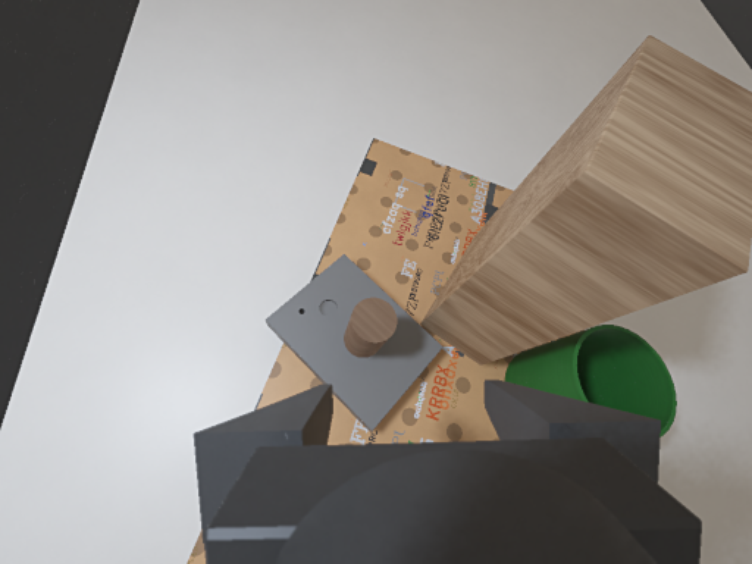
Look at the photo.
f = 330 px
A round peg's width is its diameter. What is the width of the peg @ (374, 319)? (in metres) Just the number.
0.033
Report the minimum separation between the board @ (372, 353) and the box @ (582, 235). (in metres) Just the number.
0.009
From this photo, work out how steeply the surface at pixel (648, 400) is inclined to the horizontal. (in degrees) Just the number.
90
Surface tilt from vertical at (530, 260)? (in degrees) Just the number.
0
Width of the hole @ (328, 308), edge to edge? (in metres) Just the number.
0.016
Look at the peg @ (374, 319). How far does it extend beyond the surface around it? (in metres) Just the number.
0.058
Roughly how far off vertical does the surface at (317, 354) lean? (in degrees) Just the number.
90
